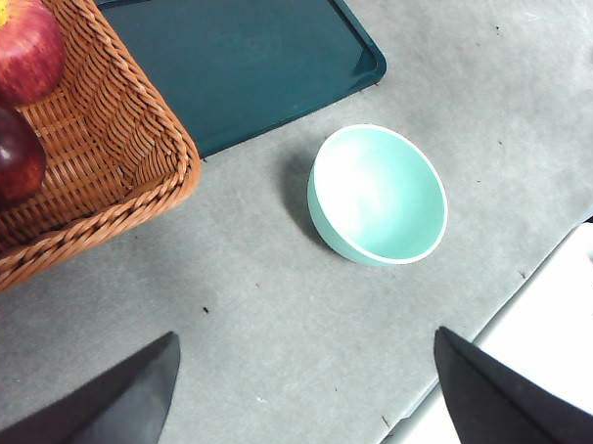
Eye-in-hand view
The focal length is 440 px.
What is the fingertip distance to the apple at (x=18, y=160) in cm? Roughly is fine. 21
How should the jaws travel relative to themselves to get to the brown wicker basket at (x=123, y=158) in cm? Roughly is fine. 13 to the left; 1 up; 21 forward
